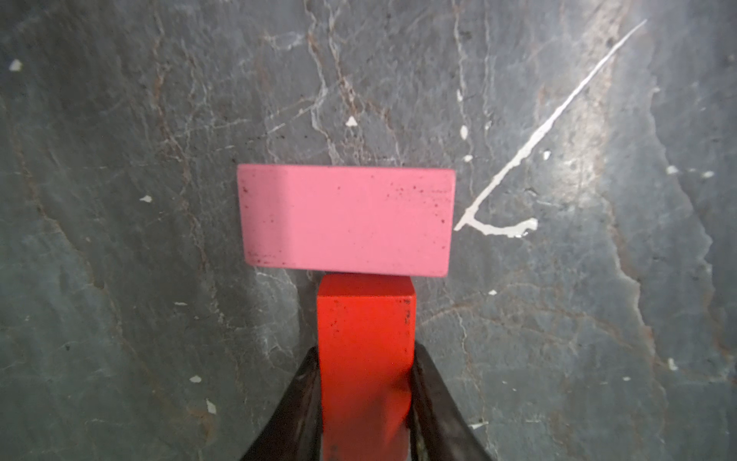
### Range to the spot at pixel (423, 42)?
0.073 meters

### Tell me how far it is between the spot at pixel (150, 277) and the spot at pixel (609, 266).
0.162 meters

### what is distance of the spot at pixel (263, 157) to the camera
0.085 meters

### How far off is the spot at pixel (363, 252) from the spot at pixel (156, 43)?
0.089 meters

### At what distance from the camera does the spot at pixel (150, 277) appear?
0.099 meters

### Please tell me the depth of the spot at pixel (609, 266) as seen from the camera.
0.081 meters

